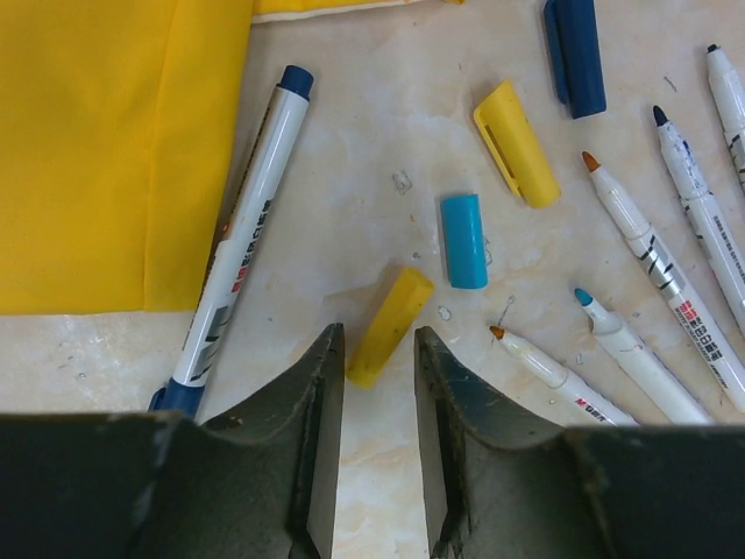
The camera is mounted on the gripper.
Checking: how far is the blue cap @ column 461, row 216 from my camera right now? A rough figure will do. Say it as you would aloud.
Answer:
Six inches
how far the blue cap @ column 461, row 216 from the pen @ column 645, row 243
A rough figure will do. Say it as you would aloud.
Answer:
Three inches
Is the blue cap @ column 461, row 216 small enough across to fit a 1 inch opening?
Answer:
Yes
